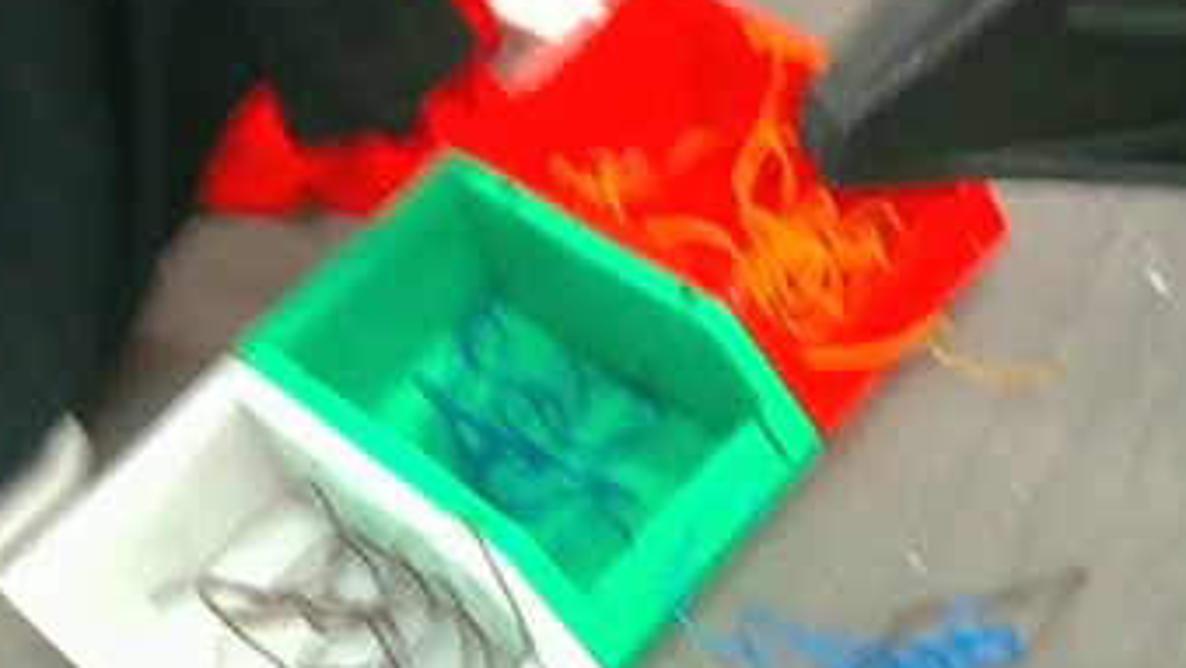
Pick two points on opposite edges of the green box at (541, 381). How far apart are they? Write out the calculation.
Actual span ≈ 18.6 cm
Edge pixels: (365, 230), (733, 547)
Span in pixels = √((733 - 365)² + (547 - 230)²) = 486 px
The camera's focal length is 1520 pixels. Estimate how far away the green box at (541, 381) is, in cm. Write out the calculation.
Distance = focal length × actual span / span in pixels = 1520 × 18.6 / 486 = 58.2 cm
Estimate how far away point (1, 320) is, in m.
0.587
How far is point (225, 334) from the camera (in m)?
0.672
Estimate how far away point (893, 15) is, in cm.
20.3
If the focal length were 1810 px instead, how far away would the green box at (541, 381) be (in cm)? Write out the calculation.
Distance = focal length × actual span / span in pixels = 1810 × 18.6 / 486 = 69.3 cm
